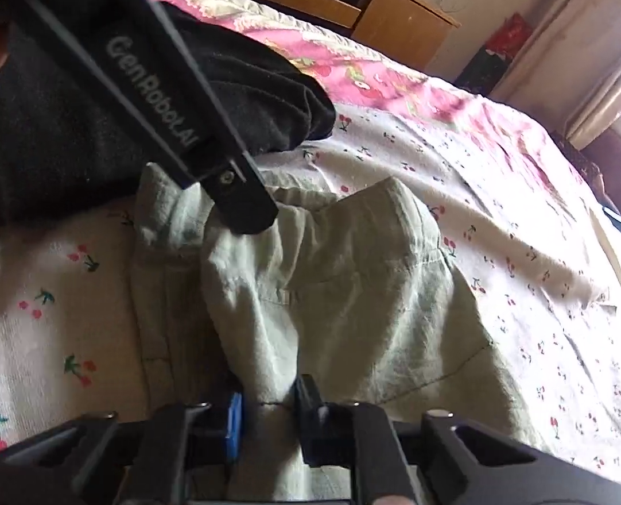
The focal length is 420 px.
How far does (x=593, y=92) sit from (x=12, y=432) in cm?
234.5

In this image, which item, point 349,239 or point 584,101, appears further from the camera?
point 584,101

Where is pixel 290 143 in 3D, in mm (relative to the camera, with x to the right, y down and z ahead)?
(-11, -63, 240)

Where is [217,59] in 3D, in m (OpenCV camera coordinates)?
(-0.048, -0.105, 0.211)

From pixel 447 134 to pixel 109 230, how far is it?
1.334ft

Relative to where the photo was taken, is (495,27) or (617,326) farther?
(495,27)

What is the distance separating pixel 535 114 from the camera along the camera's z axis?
1.90 metres

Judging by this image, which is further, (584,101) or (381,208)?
(584,101)

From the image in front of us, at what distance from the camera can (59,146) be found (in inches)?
5.35

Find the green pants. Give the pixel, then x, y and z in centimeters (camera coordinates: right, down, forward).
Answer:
(332, 310), at (0.8, 2.0, 15.1)

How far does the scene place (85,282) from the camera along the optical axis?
133mm

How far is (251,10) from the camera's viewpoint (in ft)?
1.57

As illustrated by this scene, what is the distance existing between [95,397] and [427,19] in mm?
1398

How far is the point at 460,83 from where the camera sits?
2.19 m

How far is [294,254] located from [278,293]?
16 mm

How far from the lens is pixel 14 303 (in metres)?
0.11

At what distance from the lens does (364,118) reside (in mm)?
336

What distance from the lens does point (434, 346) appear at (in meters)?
0.15
